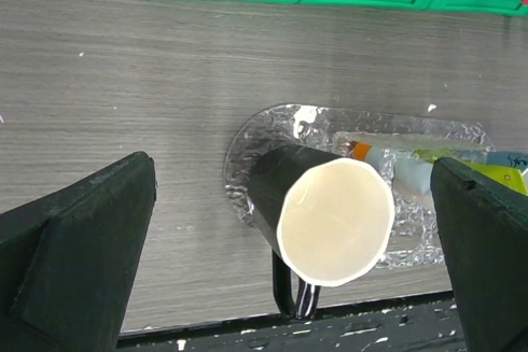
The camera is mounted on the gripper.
The TCP must translate sideways to align with the dark mug at column 320, row 195, by 1.6 centimeters to the right.
